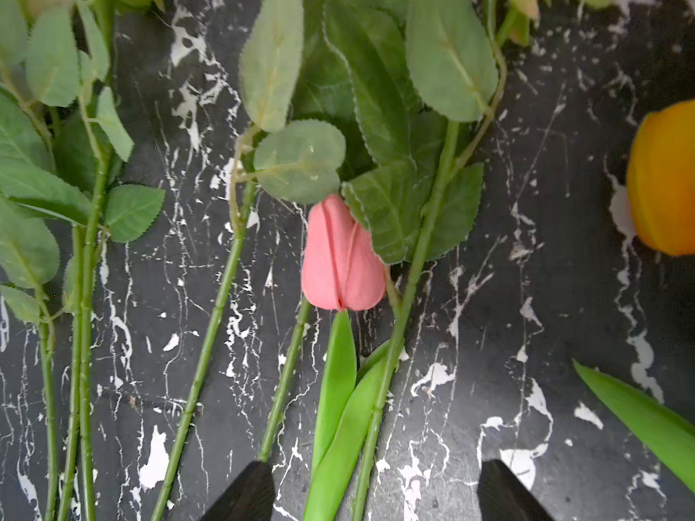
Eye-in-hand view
Sweeping your eyes across this photo in one direction, from which side, left or right, should you start so that the orange tulip near column 687, row 178 is seen before the pink tulip near column 343, row 259?
a. right
b. left
a

Hit the orange tulip near column 687, row 178 sideways toward the farthest side edge of the frame. Which way is that, left or right?
a. left
b. right
a

